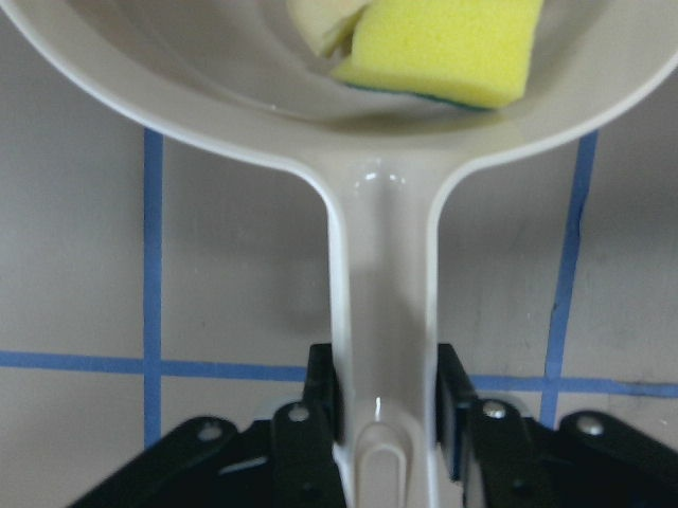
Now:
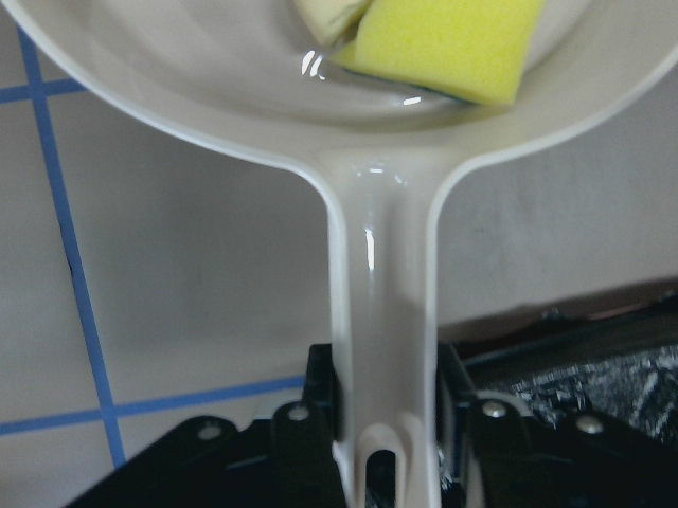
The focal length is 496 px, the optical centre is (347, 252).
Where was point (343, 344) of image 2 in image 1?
moved
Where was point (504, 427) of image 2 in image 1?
on the gripper
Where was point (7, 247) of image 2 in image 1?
out of view
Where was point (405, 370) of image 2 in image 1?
moved
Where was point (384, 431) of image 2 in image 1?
moved
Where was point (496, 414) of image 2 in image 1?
on the gripper
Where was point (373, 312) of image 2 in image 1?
moved
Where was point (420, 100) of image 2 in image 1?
out of view
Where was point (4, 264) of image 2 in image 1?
out of view
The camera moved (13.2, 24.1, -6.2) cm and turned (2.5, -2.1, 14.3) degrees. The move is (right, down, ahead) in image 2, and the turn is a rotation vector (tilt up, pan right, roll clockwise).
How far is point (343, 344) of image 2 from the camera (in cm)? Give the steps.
Same point in image 1: it moved, so can't triangulate
Estimated depth ≈ 14.1 cm
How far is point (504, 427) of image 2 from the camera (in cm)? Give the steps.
Same point in image 1: it moves with the camera, so can't triangulate
Estimated depth ≈ 10.4 cm
